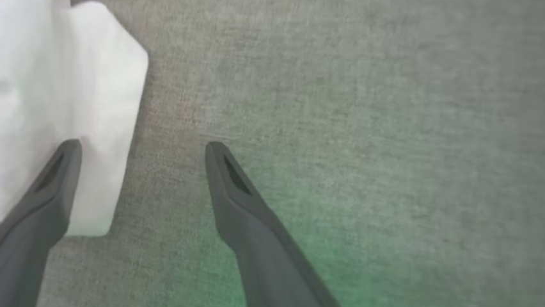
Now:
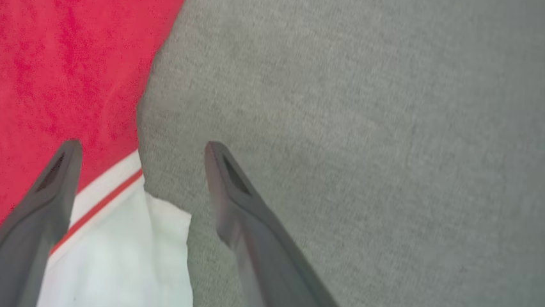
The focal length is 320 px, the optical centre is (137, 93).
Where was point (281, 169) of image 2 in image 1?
[474, 38]
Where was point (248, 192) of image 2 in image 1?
on the gripper
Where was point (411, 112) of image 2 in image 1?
out of view
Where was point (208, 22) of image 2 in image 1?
out of view
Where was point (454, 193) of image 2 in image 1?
out of view
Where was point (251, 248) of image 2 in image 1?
on the gripper
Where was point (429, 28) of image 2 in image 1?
out of view
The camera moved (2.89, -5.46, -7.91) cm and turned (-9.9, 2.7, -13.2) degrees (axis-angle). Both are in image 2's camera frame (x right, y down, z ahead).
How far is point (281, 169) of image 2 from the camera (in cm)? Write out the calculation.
In image 1: (474, 38)
Lens distortion: too large to triangulate
Depth by eye ≈ 18.5 cm
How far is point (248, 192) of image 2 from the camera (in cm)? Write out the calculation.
In image 1: it moves with the camera, so can't triangulate
Depth by eye ≈ 8.3 cm
